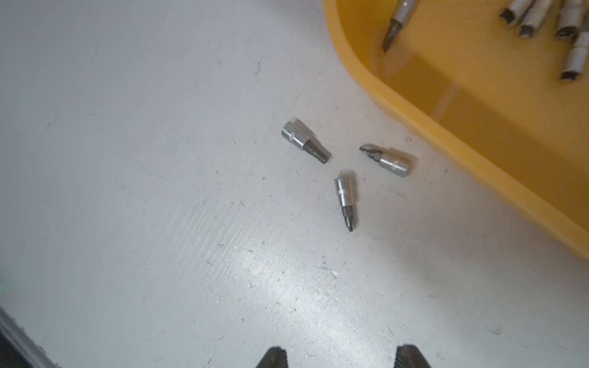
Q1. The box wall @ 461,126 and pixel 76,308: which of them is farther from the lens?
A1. Pixel 76,308.

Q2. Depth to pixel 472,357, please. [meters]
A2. 0.151 meters.

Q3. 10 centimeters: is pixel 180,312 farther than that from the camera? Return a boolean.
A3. True

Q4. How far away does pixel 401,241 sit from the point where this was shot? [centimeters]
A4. 16.3 centimeters.

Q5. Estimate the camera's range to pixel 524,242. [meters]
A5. 0.146 meters.

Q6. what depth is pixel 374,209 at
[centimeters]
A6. 16.7 centimeters.

